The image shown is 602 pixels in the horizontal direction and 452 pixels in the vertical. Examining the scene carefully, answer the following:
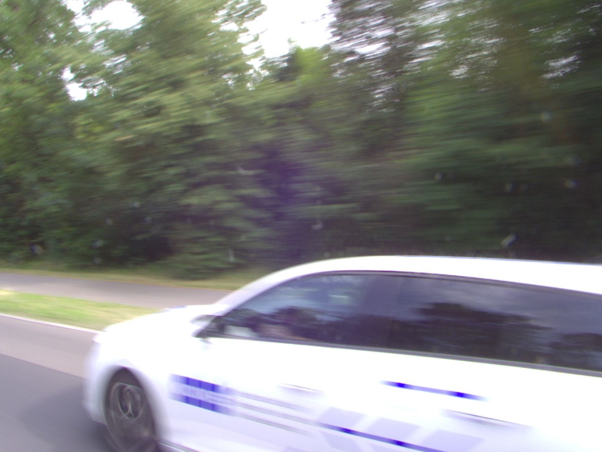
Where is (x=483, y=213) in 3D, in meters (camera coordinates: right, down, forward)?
(4.23, -0.29, 9.70)

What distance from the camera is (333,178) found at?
13.0m

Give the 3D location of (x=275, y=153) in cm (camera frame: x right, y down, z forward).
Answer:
(-143, -390, 2311)

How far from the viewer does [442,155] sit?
10.1m

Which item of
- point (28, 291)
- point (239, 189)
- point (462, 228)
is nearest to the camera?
point (462, 228)

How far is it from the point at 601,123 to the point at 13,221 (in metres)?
27.2

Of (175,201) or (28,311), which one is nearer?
(28,311)

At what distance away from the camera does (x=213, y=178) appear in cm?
1464

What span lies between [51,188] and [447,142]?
67.2ft

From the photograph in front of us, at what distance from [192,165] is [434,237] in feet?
26.6

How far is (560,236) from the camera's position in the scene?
46.6 ft

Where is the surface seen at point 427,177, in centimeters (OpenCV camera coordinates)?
(303, -111, 997)

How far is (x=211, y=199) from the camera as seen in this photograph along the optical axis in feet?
43.2

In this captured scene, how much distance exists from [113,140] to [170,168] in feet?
6.17

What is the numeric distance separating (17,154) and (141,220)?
41.0 ft

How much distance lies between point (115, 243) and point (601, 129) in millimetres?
18854

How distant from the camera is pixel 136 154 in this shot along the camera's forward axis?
15505mm

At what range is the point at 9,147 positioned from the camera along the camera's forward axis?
25266mm

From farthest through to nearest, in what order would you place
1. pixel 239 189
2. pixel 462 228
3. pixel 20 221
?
pixel 20 221, pixel 239 189, pixel 462 228

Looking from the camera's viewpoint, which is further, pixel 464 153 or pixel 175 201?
pixel 175 201

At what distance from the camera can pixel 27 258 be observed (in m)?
25.1

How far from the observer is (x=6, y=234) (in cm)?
2424
